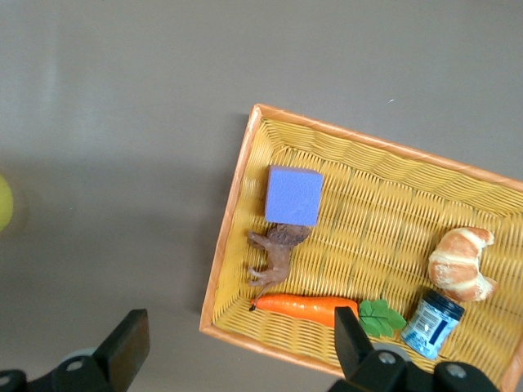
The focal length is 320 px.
Tap the toy horse located at <273, 252> on its side farthest from the croissant located at <462, 263>. Does it scoot right or left as the camera sees it?
Answer: right
Going to the croissant located at <462, 263> after the toy horse located at <273, 252>, would the gripper head left or right?
Answer: right
Which is horizontally closer to the image's right edge, the carrot located at <307, 305> or the small can located at <433, 322>?
Answer: the small can
Which of the carrot located at <307, 305> or the purple cube located at <293, 194> leaves more empty space between itself and the bottom of the image?
Answer: the purple cube
